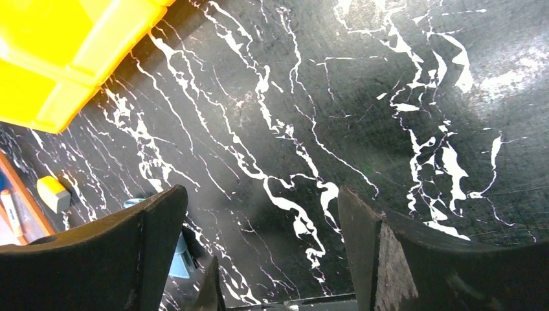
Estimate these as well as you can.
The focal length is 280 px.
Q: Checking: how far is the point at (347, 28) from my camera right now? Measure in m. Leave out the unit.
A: 0.172
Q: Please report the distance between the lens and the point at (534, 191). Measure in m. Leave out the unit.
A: 0.161
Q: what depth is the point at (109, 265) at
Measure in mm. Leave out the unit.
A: 78
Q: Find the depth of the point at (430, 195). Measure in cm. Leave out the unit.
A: 18.9
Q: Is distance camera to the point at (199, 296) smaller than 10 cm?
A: No
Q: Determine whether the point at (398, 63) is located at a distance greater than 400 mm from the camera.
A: No
